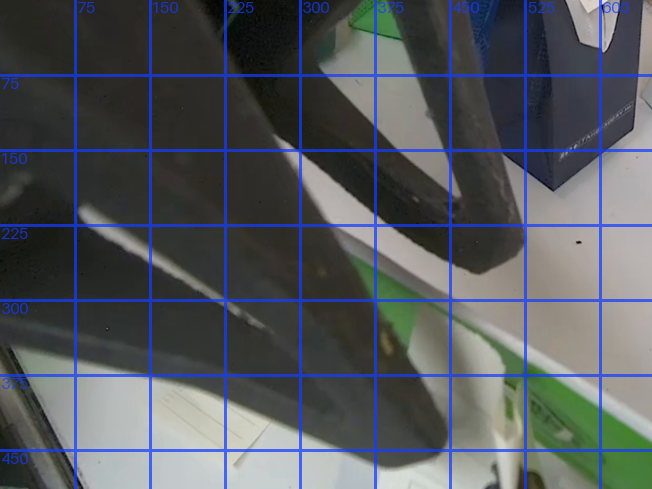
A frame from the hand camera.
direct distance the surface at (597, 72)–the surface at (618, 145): 10.6 cm
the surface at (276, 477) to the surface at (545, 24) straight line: 33.0 cm
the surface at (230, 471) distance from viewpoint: 37.0 cm
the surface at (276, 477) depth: 36.3 cm
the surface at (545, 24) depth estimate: 34.7 cm
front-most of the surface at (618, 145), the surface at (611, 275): the surface at (611, 275)
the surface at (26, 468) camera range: 38.5 cm
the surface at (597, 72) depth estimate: 39.0 cm
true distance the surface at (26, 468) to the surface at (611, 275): 39.8 cm
